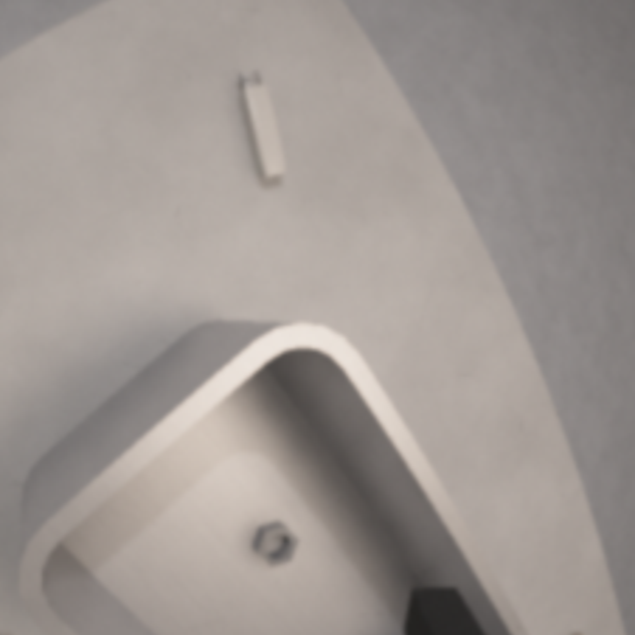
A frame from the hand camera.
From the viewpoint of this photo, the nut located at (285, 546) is 25.1 cm away.
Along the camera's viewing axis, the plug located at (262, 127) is 24.3 cm out.
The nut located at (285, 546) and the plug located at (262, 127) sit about 17.1 cm from each other.
